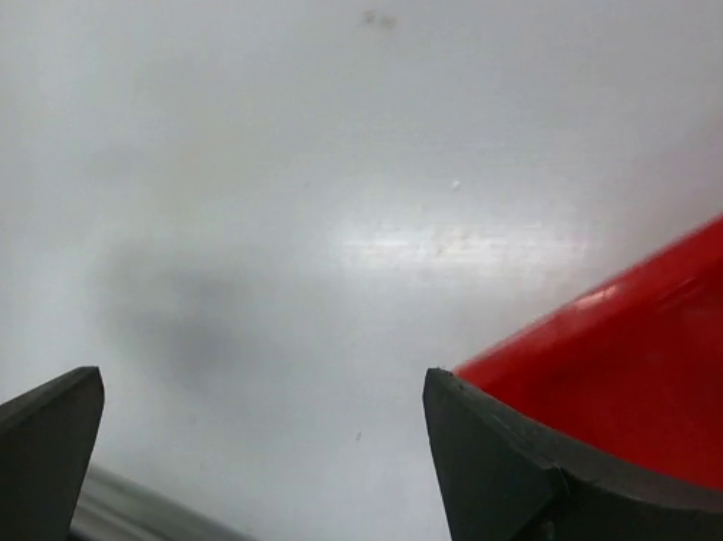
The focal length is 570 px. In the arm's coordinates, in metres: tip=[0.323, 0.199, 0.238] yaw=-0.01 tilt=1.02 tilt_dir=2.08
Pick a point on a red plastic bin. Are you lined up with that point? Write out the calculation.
Red plastic bin: pixel (625, 370)
Where the gripper would land if it went straight down: (518, 332)
Error right in the picture ~ 0.055 m
Error up in the picture ~ -0.015 m
Picture right, in the arm's axes = (cos(yaw), sin(yaw)) = (cos(-0.01), sin(-0.01)) = (1.000, -0.010)
Picture up, in the arm's axes = (-sin(yaw), cos(yaw)) = (0.010, 1.000)
Move = error right * picture right + error up * picture up = 0.055 * (1.000, -0.010) + (-0.015) * (0.010, 1.000) = (0.055, -0.016) m
Goal = tip + move = (0.323, 0.199) + (0.055, -0.016) = (0.378, 0.183) m
Length of the move = sqrt(0.055**2 + (-0.016)**2) = 0.057 m
Lined up (within 0.02 m)? 0.057 >= 0.02, so no
